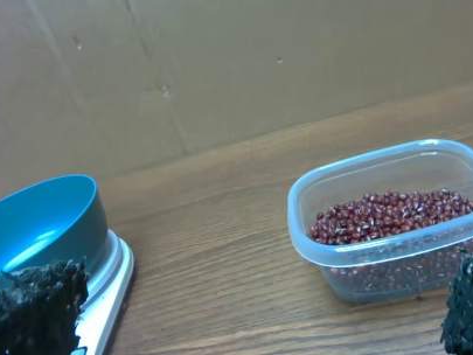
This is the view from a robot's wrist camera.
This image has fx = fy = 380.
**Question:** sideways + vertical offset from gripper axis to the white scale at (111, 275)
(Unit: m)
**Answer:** Left by 0.156 meters, down by 0.198 meters.

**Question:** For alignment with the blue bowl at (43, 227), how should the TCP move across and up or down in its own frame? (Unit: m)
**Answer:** Left by 0.260 meters, down by 0.194 meters.

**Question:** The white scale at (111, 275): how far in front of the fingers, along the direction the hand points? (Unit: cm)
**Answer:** 20.7 centimeters.

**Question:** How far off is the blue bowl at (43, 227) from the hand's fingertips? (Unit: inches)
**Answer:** 16.7 inches.

